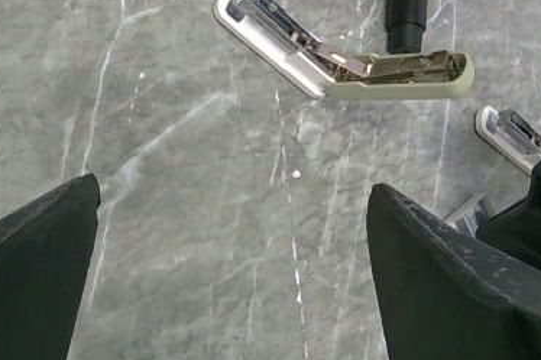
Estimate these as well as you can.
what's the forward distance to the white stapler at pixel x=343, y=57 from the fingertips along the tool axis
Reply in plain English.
In the pointing direction, the distance still to close between the jaws and the white stapler at pixel x=343, y=57 is 20.3 centimetres.
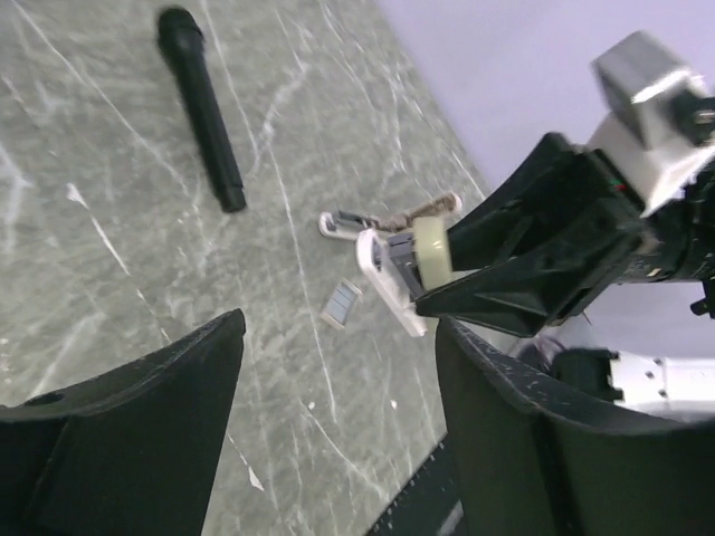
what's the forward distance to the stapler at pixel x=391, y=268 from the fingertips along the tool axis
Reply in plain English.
In the pointing direction, the distance still to close between the jaws and the stapler at pixel x=391, y=268 is 8.7 centimetres.
